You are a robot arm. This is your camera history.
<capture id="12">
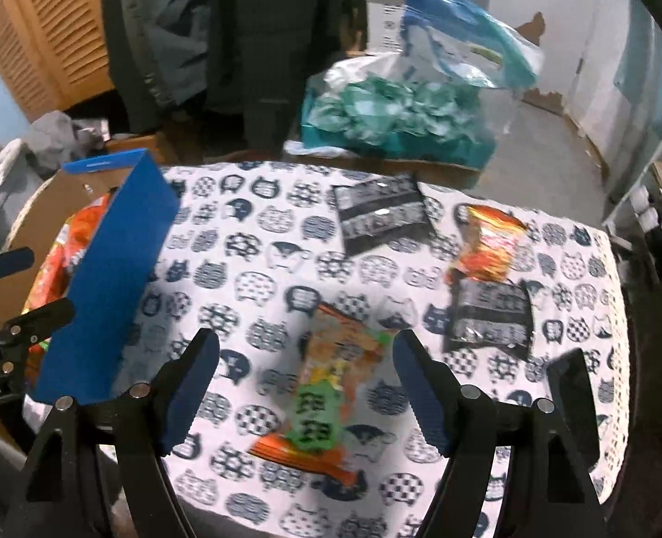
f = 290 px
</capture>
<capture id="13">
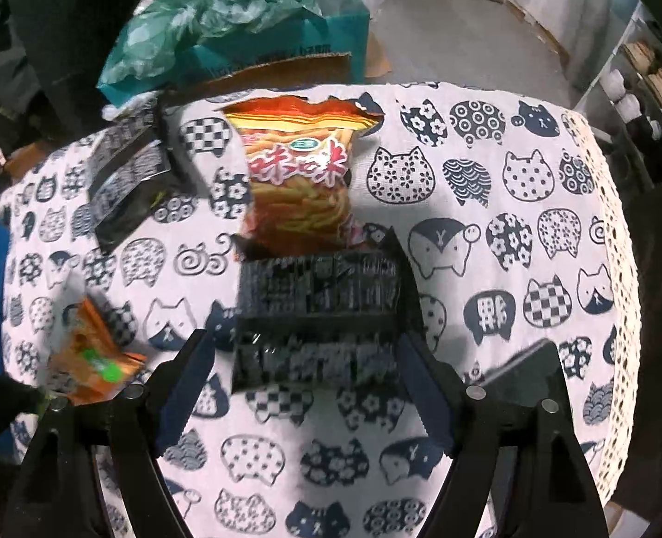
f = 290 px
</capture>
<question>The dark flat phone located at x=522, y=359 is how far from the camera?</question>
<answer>14.0 centimeters</answer>
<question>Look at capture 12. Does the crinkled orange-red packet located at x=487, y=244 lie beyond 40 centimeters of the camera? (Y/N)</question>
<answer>N</answer>
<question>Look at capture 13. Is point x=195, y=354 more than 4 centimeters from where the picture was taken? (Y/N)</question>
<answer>Y</answer>
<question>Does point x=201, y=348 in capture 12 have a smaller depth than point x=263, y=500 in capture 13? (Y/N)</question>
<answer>Y</answer>
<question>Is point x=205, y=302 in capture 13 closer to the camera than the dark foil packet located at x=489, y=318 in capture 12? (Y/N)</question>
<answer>Y</answer>
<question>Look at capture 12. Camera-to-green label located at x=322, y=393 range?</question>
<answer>20.3 centimeters</answer>
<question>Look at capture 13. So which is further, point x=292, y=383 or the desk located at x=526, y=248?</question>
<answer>the desk located at x=526, y=248</answer>
